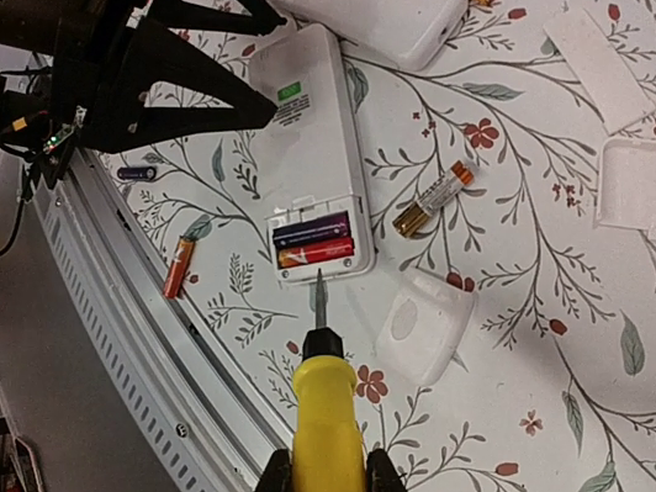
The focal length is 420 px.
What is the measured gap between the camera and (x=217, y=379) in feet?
0.834

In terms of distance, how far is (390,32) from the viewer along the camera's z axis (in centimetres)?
18.6

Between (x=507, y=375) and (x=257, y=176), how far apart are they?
0.568 ft

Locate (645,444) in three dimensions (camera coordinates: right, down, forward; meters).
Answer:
(0.138, 0.086, 0.133)

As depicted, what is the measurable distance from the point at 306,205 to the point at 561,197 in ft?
0.393

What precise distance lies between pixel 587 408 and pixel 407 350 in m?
0.088

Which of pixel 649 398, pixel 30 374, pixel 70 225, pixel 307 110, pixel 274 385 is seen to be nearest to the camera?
pixel 649 398

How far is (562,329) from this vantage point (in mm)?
158

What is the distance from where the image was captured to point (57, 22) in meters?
0.134

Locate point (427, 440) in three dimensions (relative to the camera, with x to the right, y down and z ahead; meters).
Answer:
(0.048, 0.094, 0.185)

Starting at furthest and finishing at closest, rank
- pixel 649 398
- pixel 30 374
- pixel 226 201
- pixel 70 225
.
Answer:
pixel 30 374 > pixel 70 225 > pixel 226 201 > pixel 649 398

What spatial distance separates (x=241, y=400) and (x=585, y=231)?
0.689 feet

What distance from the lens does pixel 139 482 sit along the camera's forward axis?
29.7 cm

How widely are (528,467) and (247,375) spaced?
164 millimetres

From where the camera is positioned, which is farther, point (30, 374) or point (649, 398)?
point (30, 374)

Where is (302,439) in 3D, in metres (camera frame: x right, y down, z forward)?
(-0.006, 0.045, 0.090)

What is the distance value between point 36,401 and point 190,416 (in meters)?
0.325

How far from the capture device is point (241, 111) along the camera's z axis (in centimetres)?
17.9

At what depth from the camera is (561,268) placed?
0.525 ft

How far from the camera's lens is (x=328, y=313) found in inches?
8.50

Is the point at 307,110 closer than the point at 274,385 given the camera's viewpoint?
Yes

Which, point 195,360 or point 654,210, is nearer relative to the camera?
point 654,210

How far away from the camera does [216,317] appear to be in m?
0.256
